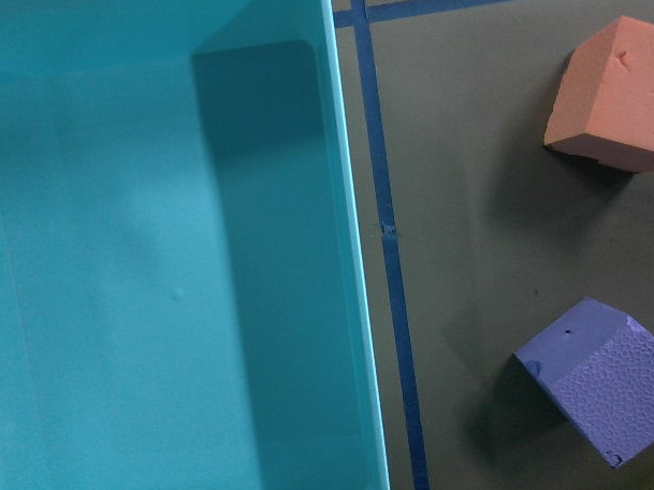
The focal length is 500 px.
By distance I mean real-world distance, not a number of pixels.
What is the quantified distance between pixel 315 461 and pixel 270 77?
0.258 m

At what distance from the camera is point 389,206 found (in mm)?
324

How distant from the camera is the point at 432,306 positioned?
1.083ft

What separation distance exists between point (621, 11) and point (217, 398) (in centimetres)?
35.8

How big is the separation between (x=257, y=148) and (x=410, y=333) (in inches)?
6.21

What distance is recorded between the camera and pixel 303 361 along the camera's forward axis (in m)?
0.336

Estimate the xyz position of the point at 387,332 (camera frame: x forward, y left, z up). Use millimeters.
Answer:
(333, -40, -58)

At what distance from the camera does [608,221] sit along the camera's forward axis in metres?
0.320

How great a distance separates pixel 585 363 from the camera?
0.896ft

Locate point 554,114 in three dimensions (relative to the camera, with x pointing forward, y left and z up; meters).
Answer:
(0.309, -0.141, 0.081)

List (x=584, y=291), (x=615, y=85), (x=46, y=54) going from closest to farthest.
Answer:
(x=615, y=85)
(x=46, y=54)
(x=584, y=291)

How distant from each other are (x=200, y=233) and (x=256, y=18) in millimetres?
137

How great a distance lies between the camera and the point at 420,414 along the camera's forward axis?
0.338m

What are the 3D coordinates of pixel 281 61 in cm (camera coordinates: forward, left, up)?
(31.6, 2.9, 11.6)

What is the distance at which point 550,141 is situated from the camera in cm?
30.6

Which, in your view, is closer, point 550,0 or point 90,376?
point 550,0

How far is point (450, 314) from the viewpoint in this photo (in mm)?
330

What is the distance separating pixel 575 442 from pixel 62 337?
35.3 centimetres

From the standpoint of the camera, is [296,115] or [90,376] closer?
[296,115]

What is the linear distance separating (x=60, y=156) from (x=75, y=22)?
104 millimetres

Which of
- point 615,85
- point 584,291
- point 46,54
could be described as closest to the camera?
point 615,85

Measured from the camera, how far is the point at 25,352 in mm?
341
